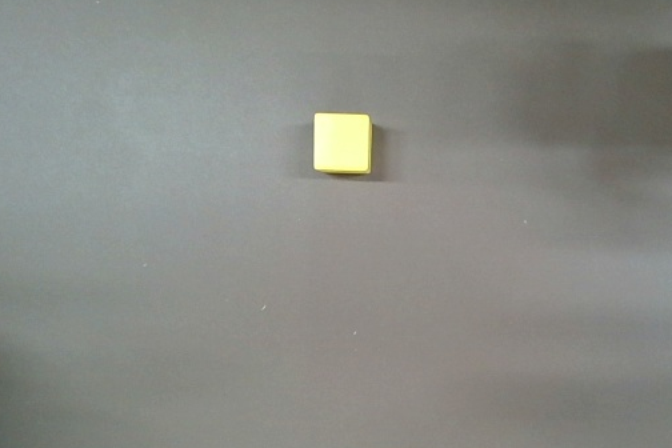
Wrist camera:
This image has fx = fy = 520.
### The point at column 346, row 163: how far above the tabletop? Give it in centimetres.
4.8

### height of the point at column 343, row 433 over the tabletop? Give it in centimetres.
0.0

